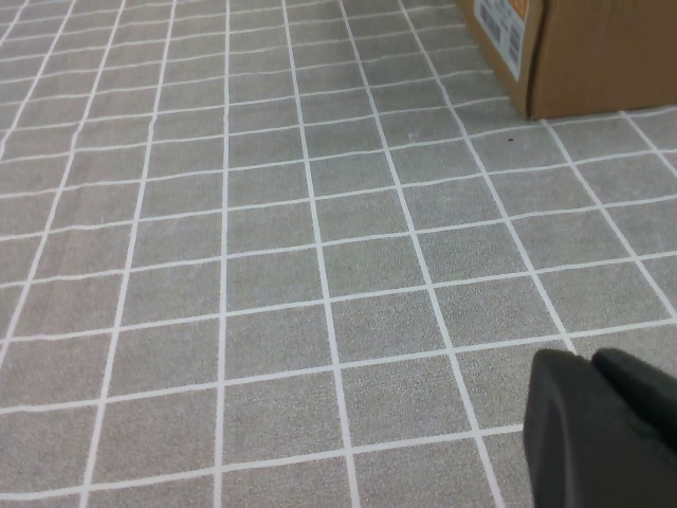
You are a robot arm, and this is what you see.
The distance from the camera to the spot at pixel (625,116) is 0.387 metres.
Looking through the camera, the spot at pixel (663,127) is about 0.377 metres away.
The estimated depth of the spot at pixel (309,397) from the camera is 0.260 metres.
